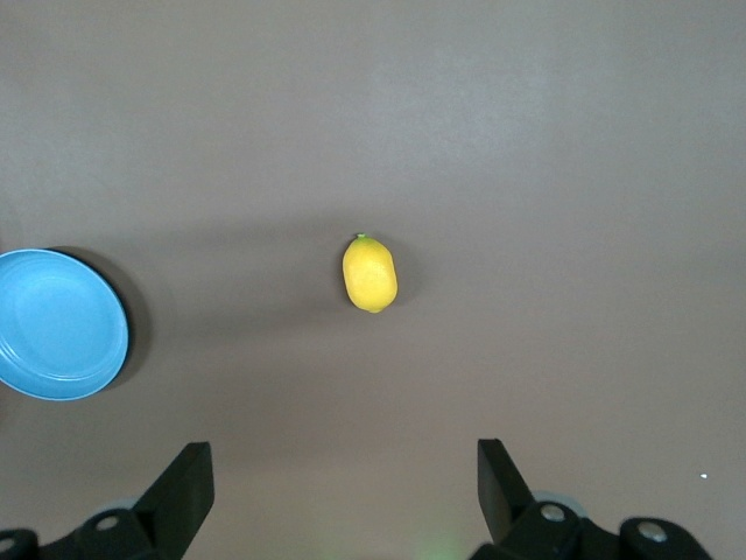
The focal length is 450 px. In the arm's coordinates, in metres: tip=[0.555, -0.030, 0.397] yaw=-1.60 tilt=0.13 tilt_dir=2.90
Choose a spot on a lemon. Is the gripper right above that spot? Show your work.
Lemon: at (368, 271)
Going straight down, the gripper lands at: (371, 261)
Offset right in the image ≈ -0.002 m
Offset up in the image ≈ -0.010 m
Image right, in the arm's axes = (cos(yaw), sin(yaw)) = (cos(-1.60), sin(-1.60)) = (-0.029, -1.000)
Image up, in the arm's axes = (-sin(yaw), cos(yaw)) = (1.000, -0.029)
Move = offset right · image right + offset up · image up = -0.002 · (-0.029, -1.000) + (-0.010) · (1.000, -0.029) = (-0.010, 0.002) m
Goal = tip + move = (0.555, -0.030) + (-0.010, 0.002) = (0.545, -0.028) m
Length of the move = √((-0.010)² + 0.002²) = 0.010 m
Lined up (within 0.02 m)? 0.010 < 0.02, so yes
